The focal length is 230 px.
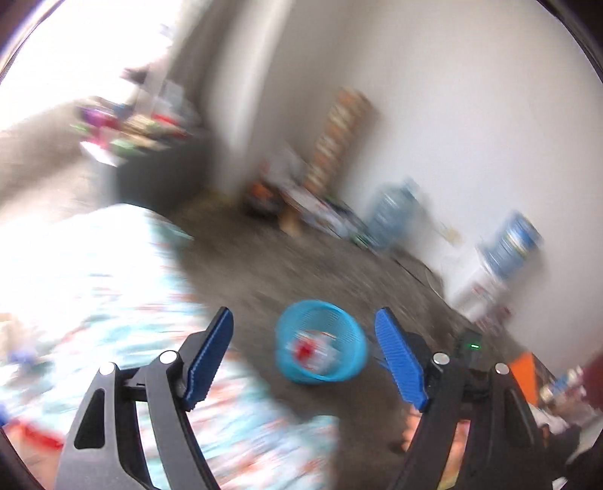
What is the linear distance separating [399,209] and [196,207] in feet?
3.618

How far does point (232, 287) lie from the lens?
0.895 m

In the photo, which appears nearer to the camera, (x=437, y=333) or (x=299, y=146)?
(x=437, y=333)

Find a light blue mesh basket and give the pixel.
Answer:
[352,356]

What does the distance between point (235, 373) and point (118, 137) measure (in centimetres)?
95.6

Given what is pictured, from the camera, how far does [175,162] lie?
875mm

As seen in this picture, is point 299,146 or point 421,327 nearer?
point 421,327

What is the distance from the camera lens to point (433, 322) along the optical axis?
110.6 cm

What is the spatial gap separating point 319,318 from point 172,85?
4.064 ft

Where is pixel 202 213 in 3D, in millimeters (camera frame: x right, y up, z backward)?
(-527, 215, -1146)

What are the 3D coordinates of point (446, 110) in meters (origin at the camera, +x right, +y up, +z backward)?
(0.836, 0.821, -0.950)

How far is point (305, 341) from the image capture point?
677mm

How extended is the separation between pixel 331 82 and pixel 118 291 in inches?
60.73

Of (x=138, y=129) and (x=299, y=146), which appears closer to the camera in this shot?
(x=138, y=129)

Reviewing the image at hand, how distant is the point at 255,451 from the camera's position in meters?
0.188

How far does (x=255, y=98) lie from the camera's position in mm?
905

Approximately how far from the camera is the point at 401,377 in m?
0.078

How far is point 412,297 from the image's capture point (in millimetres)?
1193
